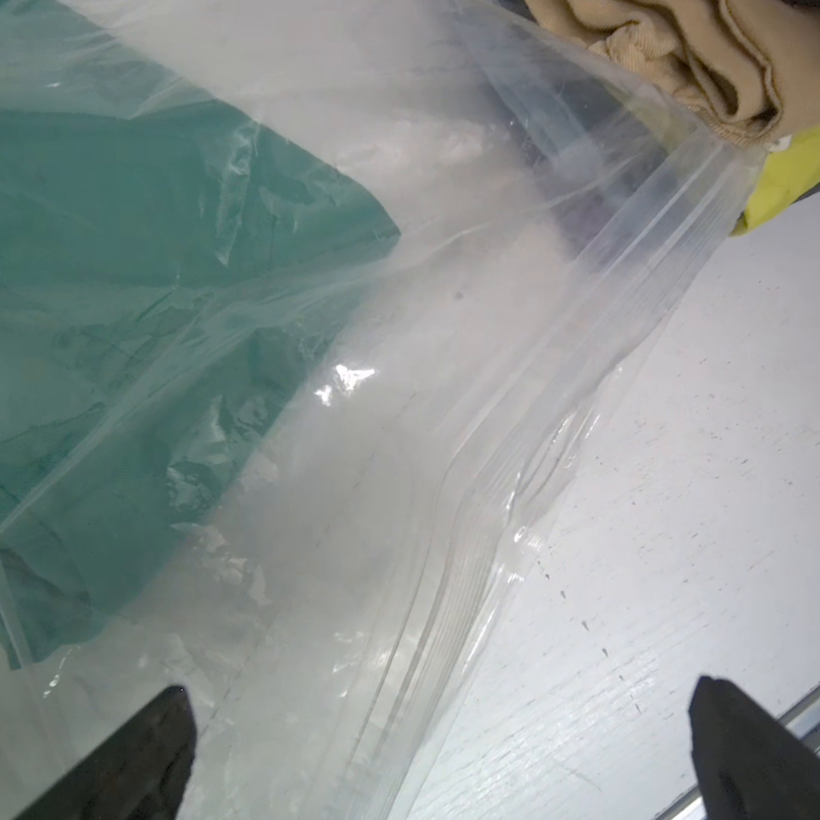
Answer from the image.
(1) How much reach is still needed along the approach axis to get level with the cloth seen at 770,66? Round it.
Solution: 18 centimetres.
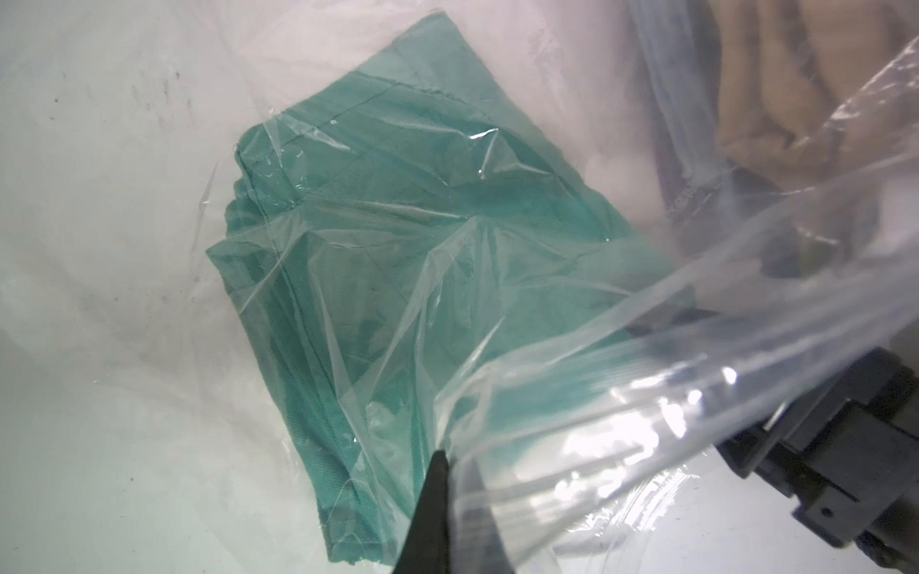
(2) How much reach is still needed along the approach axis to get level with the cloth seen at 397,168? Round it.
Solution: 20 centimetres.
